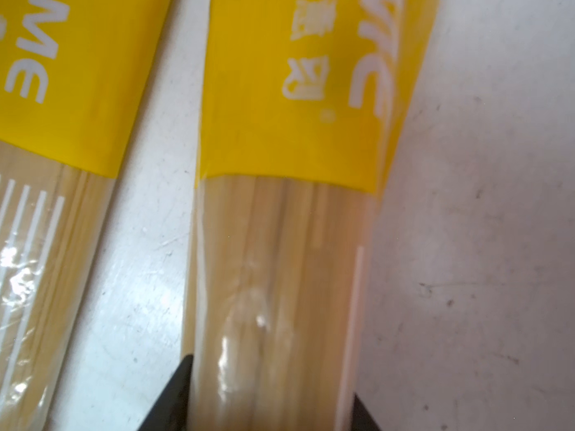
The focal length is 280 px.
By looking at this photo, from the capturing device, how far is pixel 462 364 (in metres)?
0.102

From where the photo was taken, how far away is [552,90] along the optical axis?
104 millimetres

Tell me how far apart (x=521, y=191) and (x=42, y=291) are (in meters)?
0.169

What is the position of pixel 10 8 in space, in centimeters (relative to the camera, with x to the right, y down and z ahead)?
(-9.4, -6.6, 8.1)

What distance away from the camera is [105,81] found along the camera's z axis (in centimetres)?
8.9

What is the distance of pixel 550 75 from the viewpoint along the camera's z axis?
10.4cm

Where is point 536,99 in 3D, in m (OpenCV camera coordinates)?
(0.082, -0.036, 0.104)

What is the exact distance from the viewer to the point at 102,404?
105mm

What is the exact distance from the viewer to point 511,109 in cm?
10.4

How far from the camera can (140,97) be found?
0.100 meters

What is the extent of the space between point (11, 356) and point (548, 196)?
0.628 feet

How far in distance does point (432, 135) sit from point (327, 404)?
88mm

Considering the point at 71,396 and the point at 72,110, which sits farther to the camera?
the point at 71,396

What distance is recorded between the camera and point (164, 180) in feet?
0.350

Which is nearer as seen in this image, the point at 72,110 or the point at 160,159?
the point at 72,110

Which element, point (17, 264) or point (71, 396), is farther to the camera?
point (71, 396)

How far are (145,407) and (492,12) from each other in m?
0.187

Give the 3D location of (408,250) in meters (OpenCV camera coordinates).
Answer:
(0.041, 0.012, 0.104)

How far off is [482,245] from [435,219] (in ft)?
0.055

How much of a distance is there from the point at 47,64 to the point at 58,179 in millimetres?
36

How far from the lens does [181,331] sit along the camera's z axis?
0.105 m
